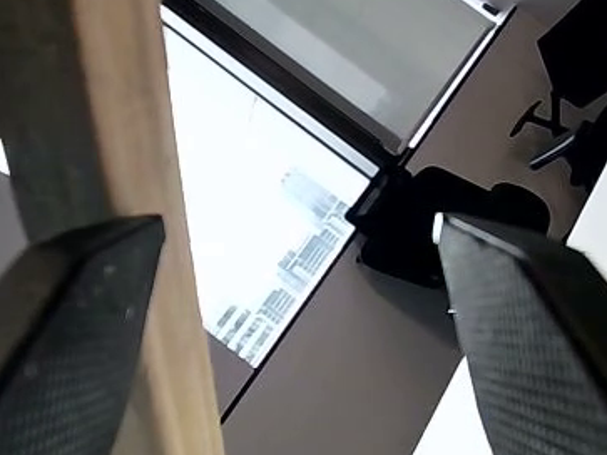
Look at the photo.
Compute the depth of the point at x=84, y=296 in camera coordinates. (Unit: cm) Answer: 7.1 centimeters
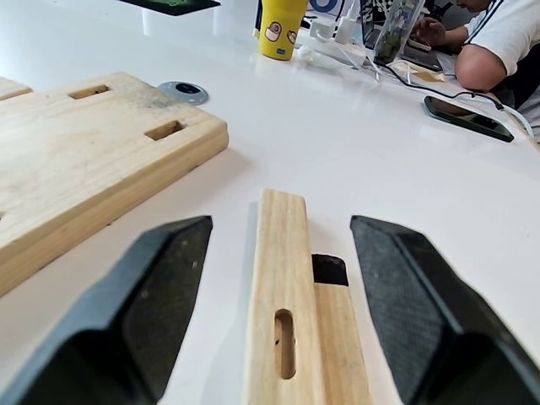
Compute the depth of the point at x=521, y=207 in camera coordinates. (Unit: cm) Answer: 30.4 centimeters
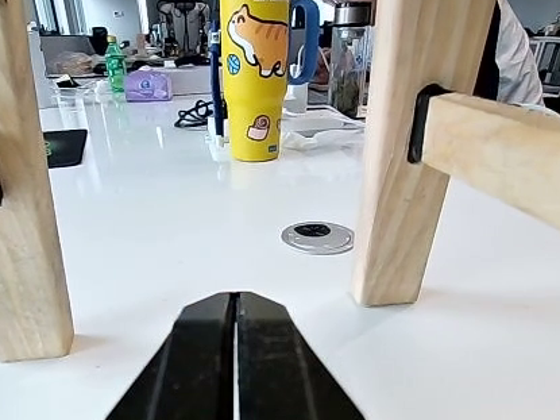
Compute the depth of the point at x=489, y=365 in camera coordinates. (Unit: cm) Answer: 19.5 centimeters
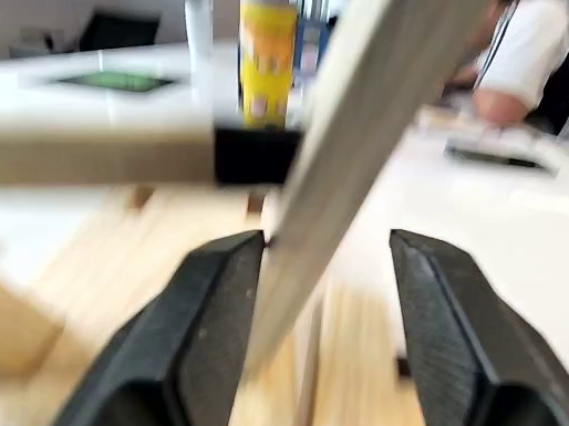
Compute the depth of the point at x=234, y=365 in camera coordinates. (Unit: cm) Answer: 7.4 centimeters
